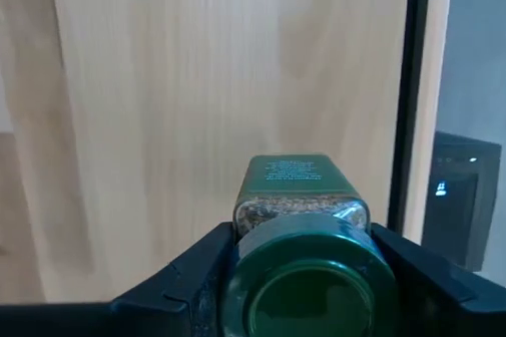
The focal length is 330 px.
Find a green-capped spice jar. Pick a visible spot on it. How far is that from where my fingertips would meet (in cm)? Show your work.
Where the fingertips would meet: pixel (302, 235), depth: about 10.9 cm
Green-capped spice jar: pixel (302, 264), depth: about 7.0 cm
Ahead = object depth - fingertip depth = 7.0 - 10.9 = -3.9 cm
Right of the fingertips: about -0.4 cm
Down from the fingertips: about 0.0 cm
Total distance = sqrt(ahead^2 + right^2 + down^2) = sqrt((-3.9)^2 + (-0.4)^2 + 0.0^2) = 3.9 cm
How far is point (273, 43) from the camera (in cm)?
18.1
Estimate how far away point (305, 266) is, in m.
0.070
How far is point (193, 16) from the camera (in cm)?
17.9
